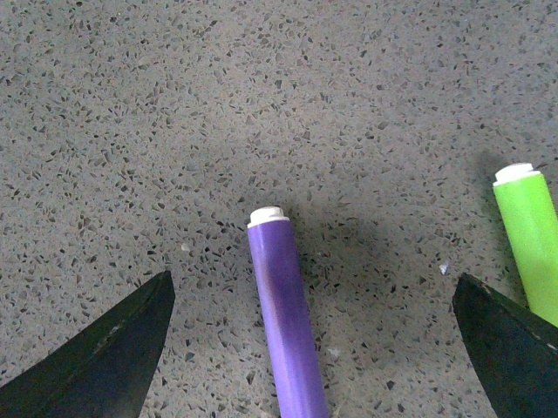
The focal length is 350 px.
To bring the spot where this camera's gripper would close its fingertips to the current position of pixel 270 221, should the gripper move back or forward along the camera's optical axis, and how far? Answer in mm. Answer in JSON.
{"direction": "forward", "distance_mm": 20}

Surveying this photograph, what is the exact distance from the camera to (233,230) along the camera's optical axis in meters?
0.14

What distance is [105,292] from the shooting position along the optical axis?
0.13m

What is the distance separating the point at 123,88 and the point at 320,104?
86mm

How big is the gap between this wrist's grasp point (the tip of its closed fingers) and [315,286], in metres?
0.03

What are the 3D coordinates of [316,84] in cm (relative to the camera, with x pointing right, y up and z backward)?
(1.6, 5.5, -14.6)

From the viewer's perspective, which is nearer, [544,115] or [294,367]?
[294,367]

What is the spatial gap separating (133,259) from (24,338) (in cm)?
5.0

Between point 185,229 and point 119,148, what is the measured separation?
0.05 meters

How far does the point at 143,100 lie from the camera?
0.15 meters

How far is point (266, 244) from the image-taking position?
0.12 m

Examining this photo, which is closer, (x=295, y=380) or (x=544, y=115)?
(x=295, y=380)

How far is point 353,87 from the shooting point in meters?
0.14

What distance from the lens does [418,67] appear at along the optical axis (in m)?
0.14

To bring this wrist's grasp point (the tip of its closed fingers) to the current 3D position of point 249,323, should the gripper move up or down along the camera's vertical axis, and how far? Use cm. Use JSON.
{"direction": "down", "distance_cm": 1.9}

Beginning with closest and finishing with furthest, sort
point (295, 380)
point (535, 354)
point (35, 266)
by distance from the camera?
point (535, 354) < point (295, 380) < point (35, 266)

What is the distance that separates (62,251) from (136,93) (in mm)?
72

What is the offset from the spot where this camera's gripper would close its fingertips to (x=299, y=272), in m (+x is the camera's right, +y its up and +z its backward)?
(-0.002, 0.001, -0.023)

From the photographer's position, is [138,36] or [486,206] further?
[138,36]

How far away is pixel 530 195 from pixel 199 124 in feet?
0.41

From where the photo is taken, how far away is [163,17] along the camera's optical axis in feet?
0.51

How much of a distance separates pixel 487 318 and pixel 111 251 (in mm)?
128

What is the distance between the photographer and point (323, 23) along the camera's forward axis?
5.98 inches

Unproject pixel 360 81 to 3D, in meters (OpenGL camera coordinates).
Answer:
(0.034, 0.056, -0.145)

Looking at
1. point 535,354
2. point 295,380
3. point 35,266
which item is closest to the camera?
point 535,354

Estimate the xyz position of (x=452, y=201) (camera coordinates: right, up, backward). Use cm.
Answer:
(6.7, 0.5, -13.4)

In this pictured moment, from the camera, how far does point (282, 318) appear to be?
4.62 inches
